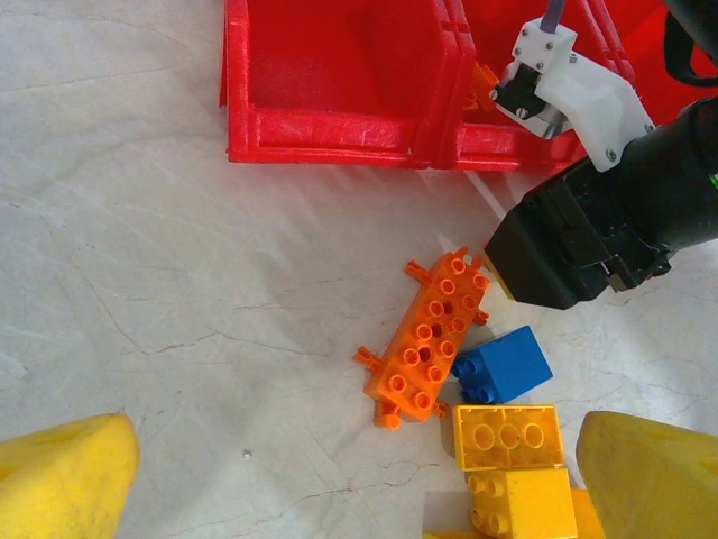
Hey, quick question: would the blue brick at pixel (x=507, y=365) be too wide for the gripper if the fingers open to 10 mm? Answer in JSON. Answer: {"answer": true}
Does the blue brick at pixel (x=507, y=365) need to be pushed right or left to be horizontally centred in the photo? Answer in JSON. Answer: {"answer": "left"}
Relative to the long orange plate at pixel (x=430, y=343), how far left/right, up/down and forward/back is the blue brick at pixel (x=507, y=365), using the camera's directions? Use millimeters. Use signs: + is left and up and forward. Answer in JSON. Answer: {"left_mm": -41, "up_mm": -11, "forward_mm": -5}
